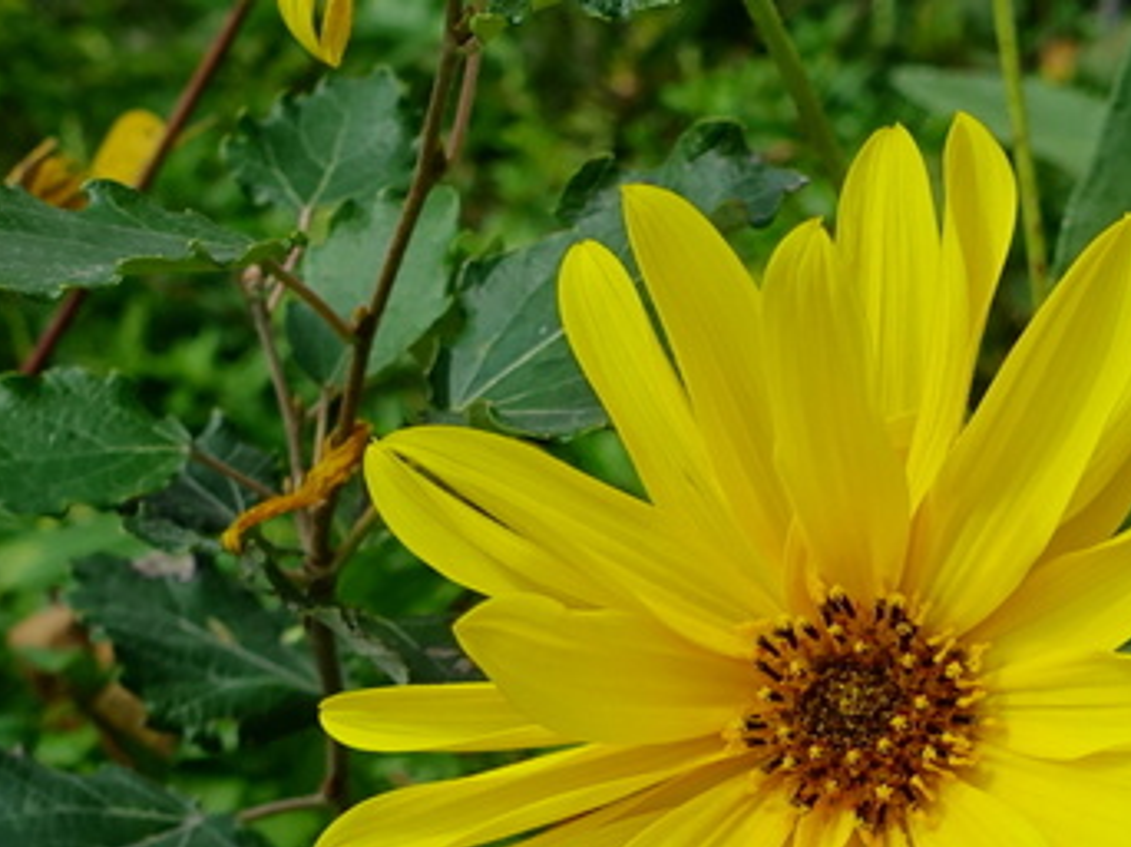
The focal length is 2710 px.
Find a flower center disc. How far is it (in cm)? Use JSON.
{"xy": [861, 709], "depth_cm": 21.1}
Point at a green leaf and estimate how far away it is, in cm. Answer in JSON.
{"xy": [38, 243], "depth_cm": 18.0}
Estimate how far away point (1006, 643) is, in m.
0.207
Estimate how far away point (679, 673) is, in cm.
20.0
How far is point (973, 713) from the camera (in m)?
0.210
